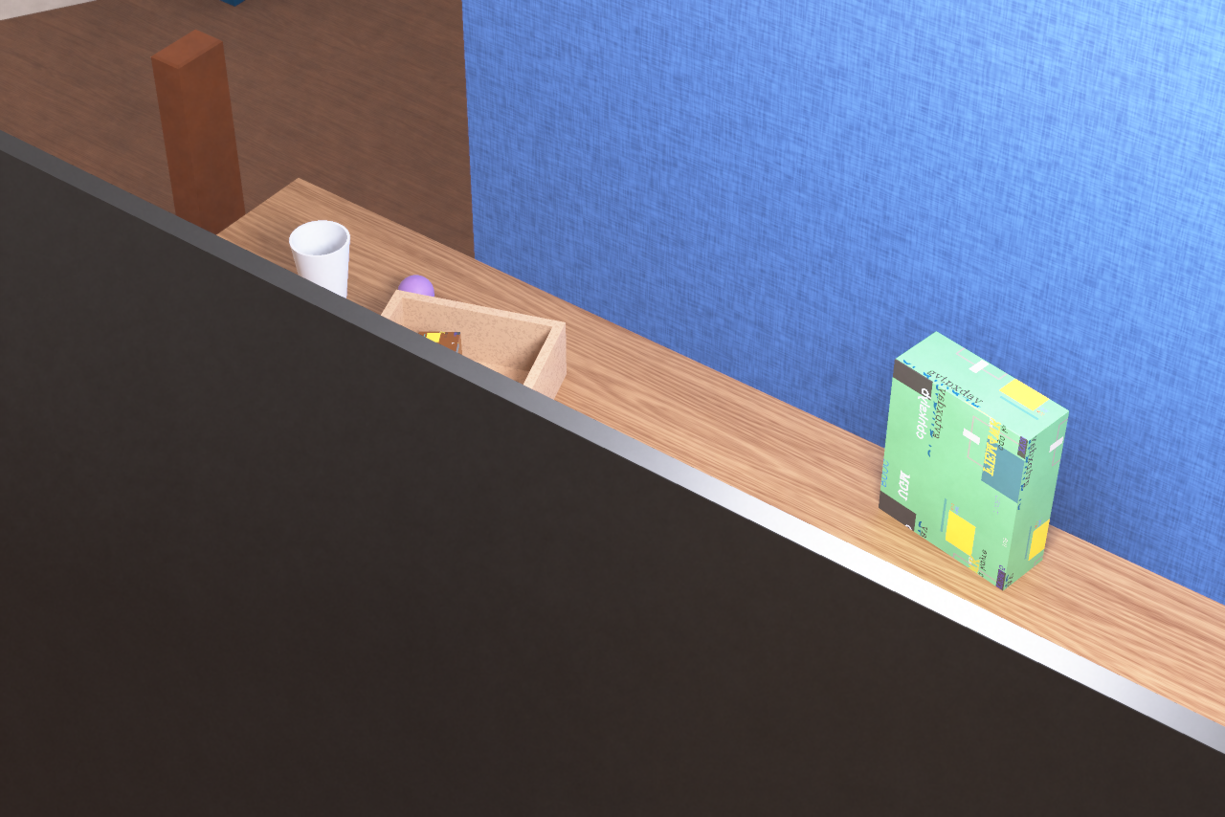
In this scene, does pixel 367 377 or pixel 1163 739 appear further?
pixel 367 377

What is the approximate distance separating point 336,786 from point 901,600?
0.812m

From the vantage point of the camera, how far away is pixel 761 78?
2729 mm

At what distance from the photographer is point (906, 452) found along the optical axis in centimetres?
228.8

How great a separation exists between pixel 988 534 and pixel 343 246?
0.816 meters

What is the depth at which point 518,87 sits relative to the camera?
9.850 feet

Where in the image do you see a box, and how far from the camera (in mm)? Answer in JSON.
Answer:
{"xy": [971, 459], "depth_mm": 2215}

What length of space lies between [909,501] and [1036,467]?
177 millimetres

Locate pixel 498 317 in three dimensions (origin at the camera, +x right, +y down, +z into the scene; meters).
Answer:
(-0.127, -0.101, 2.491)

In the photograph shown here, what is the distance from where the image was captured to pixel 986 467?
220.5 centimetres

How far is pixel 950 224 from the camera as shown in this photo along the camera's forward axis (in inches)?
105.24

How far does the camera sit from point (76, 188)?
180.7 cm

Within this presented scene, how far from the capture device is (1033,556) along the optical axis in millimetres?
2287

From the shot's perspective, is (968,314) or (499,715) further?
(968,314)

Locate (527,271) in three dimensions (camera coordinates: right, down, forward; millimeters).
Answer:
(-121, -196, 3202)

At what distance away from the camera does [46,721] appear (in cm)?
244.0

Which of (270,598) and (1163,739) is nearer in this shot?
(1163,739)

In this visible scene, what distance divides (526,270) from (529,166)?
18.4 centimetres
